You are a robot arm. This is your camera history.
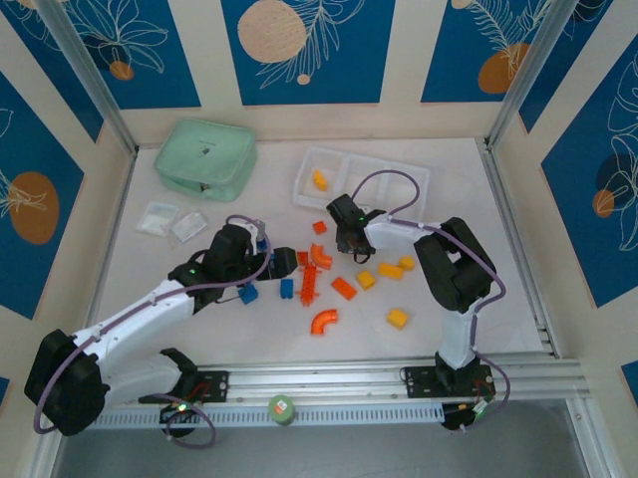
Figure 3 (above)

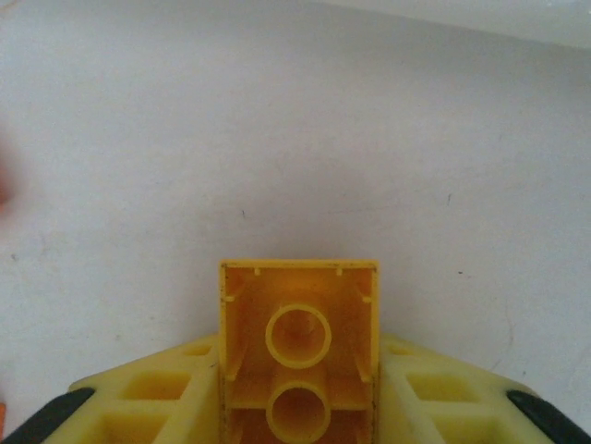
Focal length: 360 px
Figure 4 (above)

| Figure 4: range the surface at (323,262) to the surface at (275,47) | 5.6 centimeters |
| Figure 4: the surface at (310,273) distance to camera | 8.3 centimeters |
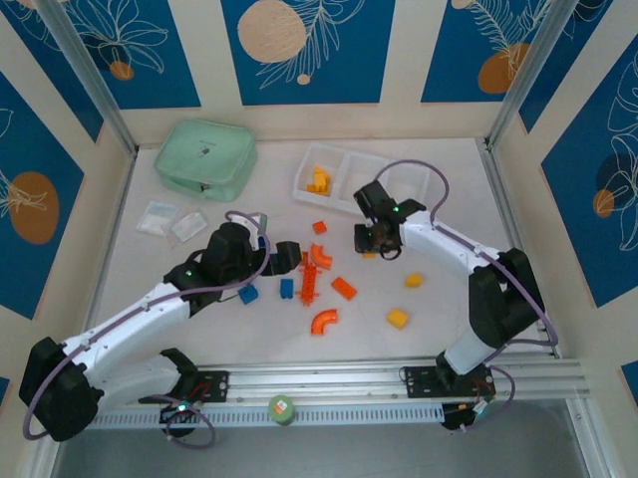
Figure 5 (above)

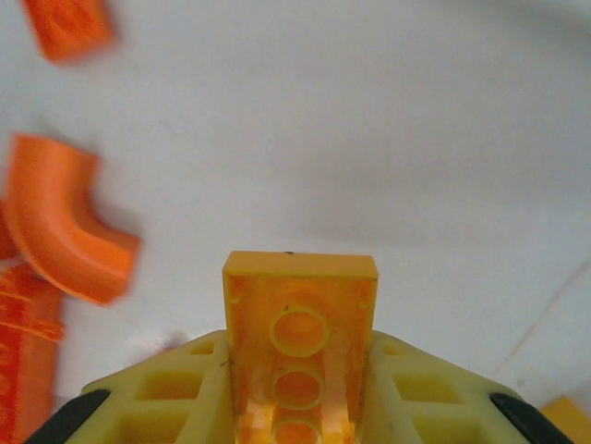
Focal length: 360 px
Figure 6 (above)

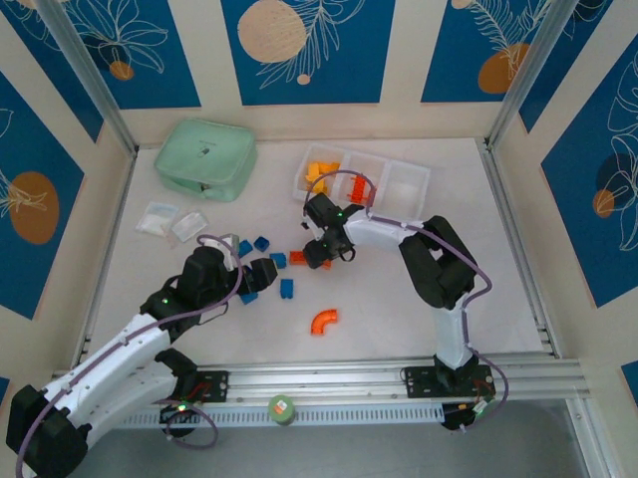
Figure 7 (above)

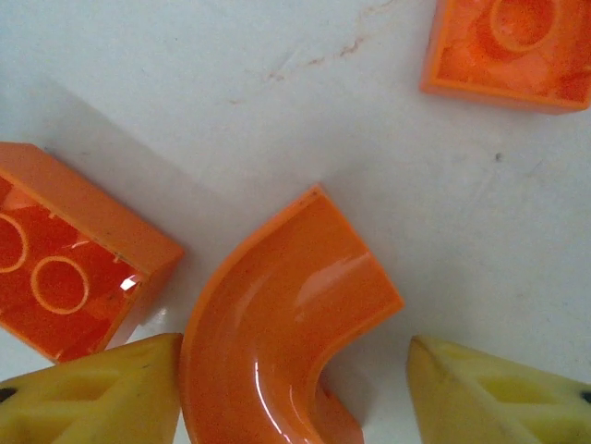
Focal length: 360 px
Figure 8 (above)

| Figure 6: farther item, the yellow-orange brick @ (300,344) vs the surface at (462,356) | the surface at (462,356) |
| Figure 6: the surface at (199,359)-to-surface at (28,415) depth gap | 10.4 centimeters |
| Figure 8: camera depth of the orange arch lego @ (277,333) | 8.1 centimeters |
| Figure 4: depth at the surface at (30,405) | 9.8 centimeters |
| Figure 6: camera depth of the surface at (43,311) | 17.3 centimeters |
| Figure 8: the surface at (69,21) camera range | 8.9 centimeters |
